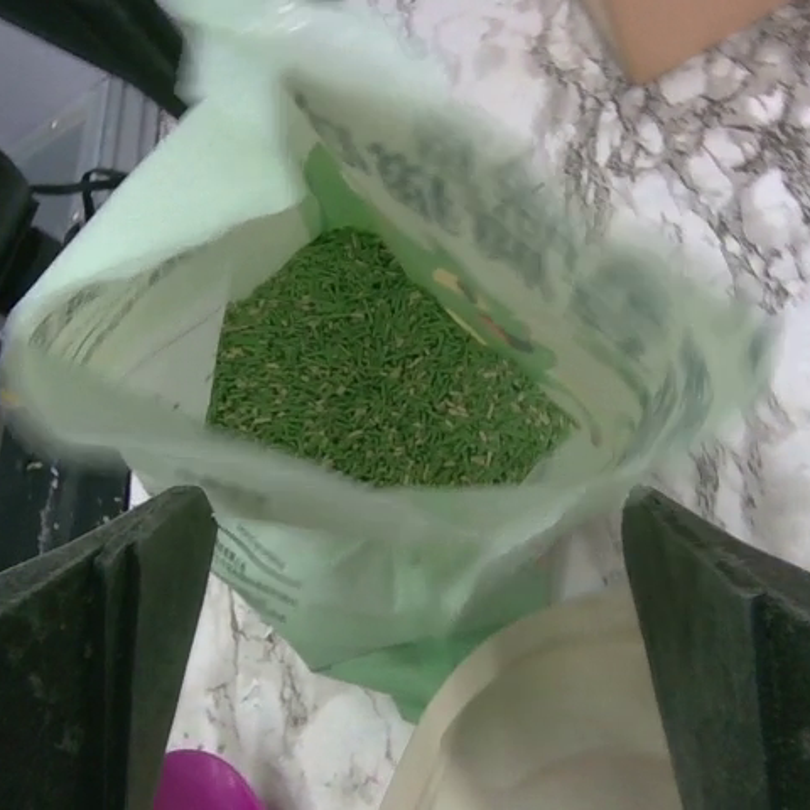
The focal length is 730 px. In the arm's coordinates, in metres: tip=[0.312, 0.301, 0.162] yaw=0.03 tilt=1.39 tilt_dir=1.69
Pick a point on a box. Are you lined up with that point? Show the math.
Box: at (658, 32)
Going straight down, the gripper lands at: (607, 635)
Offset right in the image ≈ 0.064 m
Offset up in the image ≈ 0.263 m
Image right, in the arm's axes = (cos(yaw), sin(yaw)) = (cos(0.03), sin(0.03)) = (1.000, 0.030)
Image up, in the arm's axes = (-sin(yaw), cos(yaw)) = (-0.030, 1.000)
Move = offset right · image right + offset up · image up = 0.064 · (1.000, 0.030) + 0.263 · (-0.030, 1.000) = (0.056, 0.265) m
Target = tip + move = (0.312, 0.301) + (0.056, 0.265) = (0.368, 0.566) m
Length of the move = √(0.056² + 0.265²) = 0.271 m
Lined up (within 0.02 m)? 0.271 ≥ 0.02, so no
